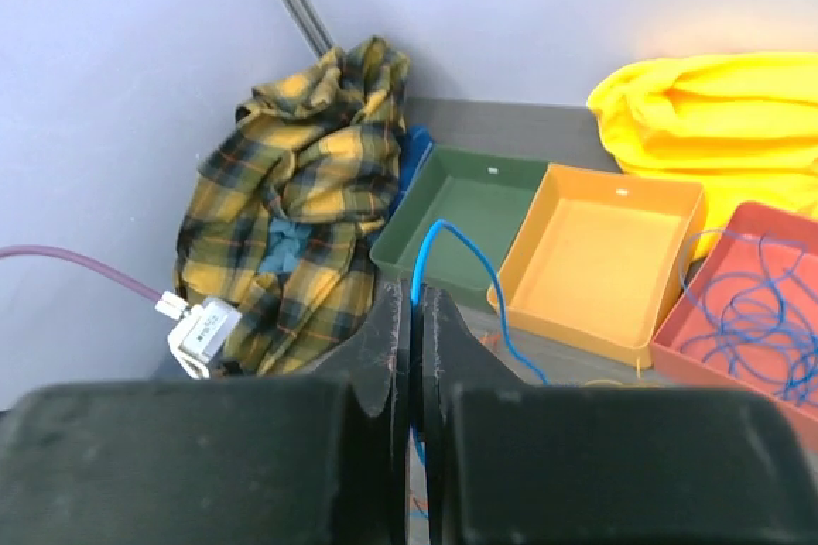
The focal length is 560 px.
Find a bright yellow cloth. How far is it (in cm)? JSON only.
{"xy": [779, 130], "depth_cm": 56.2}
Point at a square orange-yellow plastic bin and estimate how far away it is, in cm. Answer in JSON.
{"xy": [588, 274], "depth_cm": 64.9}
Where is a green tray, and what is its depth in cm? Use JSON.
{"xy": [481, 191], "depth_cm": 79.8}
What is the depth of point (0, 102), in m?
0.623
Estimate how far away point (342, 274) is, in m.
0.718
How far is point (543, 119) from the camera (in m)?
0.842
